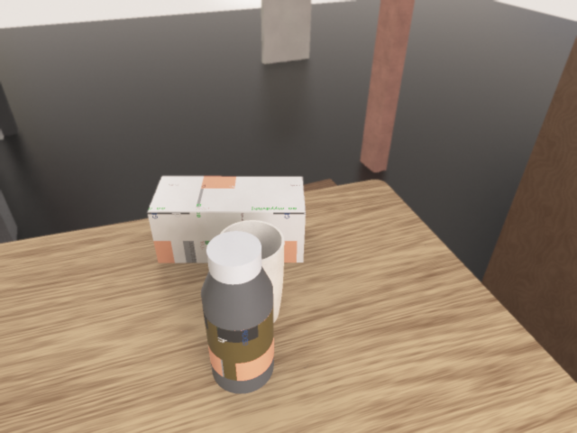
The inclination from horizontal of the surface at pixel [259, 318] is 90 degrees.
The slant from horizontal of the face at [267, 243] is 90 degrees.
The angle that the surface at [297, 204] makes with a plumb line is 90 degrees.
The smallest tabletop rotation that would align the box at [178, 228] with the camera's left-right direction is 1 degree.
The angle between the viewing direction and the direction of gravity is 54 degrees.
